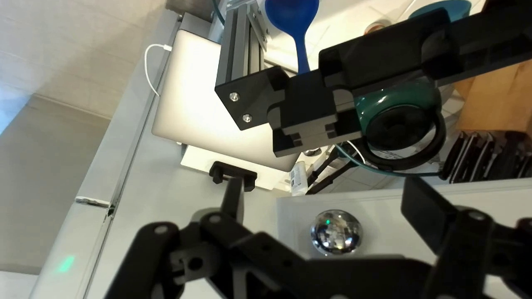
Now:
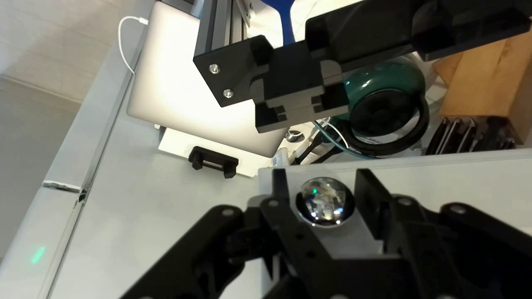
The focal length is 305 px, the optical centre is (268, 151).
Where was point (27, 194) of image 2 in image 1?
[58, 206]
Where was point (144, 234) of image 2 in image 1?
hidden
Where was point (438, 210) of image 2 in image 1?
moved
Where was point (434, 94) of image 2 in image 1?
[451, 106]
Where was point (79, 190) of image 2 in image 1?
[108, 205]
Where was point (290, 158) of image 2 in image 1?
[308, 171]
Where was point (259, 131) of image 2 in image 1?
[276, 155]
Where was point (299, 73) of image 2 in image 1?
[313, 102]
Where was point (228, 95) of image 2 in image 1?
[247, 120]
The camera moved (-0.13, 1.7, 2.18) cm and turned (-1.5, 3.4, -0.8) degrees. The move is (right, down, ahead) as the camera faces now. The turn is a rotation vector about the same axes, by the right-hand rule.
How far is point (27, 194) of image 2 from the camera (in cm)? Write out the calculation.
In image 1: (58, 206)
Lens distortion: small
Without the rotation = (58, 206) rotated by (1.5, -3.4, 0.8) degrees = (30, 197)
Disparity in x = 30 − 27 = 3 px, too small to triangulate
Estimated depth ≈ 146.6 cm
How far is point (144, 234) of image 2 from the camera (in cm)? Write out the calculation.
In image 1: hidden, so can't triangulate
Estimated depth ≈ 70.6 cm
